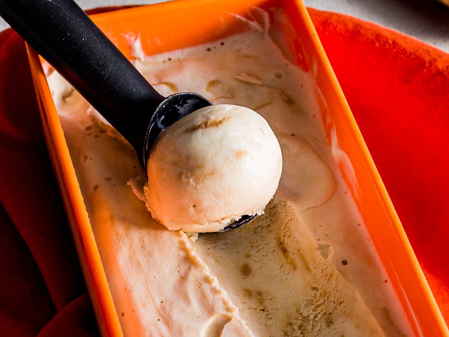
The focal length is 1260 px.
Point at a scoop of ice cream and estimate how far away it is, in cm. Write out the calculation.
Location: (213, 169)
Endpoints: (149, 209), (272, 132)
Size in pixels = sqrt((272 - 149)^2 + (209 - 132)^2) = 145 px
Physical size: about 5.5 cm
Distance from the camera = focal length * physical size / size in pixels = 1260 * 5.5 / 145 = 47.8 cm
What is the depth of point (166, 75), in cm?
53.9
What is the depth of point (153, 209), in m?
0.486
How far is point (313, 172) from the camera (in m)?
0.509
